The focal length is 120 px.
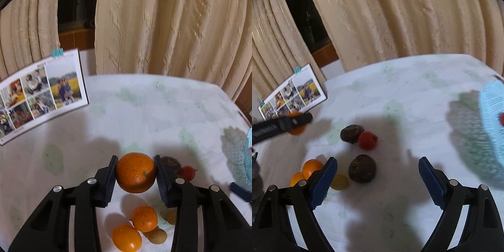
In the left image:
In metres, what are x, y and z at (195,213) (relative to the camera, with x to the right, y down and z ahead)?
(0.035, 0.047, 0.042)

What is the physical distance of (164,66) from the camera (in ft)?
1.69

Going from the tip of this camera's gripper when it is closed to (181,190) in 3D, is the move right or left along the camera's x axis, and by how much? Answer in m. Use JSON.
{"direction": "right", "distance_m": 0.025}

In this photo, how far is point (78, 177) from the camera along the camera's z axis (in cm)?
17.3

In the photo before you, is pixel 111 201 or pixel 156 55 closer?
pixel 111 201

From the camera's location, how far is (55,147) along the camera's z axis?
0.20 metres

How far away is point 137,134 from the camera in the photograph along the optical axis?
0.24 metres

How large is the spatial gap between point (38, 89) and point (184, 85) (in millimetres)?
450

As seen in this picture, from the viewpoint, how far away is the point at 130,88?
0.34m

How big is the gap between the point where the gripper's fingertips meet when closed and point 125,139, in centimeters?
9.9

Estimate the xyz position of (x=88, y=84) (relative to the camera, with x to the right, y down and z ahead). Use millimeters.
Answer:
(-111, -122, 326)

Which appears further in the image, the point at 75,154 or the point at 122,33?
the point at 122,33

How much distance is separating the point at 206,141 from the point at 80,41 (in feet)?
2.18

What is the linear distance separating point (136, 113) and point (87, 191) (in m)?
0.22

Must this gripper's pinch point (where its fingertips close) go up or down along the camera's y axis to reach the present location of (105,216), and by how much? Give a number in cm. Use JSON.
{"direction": "down", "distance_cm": 9.6}

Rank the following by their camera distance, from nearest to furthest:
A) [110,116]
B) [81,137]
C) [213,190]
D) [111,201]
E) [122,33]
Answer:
1. [213,190]
2. [111,201]
3. [81,137]
4. [110,116]
5. [122,33]

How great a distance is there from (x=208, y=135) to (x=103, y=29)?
550 millimetres

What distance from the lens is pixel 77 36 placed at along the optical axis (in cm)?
42.8

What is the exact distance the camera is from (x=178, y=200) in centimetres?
6.0

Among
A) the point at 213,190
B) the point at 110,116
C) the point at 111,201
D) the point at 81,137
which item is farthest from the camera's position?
the point at 110,116

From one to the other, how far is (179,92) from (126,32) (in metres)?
0.36

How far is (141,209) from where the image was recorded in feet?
0.41

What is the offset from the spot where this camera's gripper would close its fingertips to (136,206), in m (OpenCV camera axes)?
(0.002, 0.084, 0.018)

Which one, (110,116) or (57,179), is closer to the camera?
(57,179)

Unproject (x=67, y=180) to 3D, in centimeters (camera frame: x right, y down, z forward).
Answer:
(-9.9, 9.0, 16.6)

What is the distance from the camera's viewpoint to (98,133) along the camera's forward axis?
0.764ft

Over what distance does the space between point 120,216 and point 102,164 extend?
0.09 meters
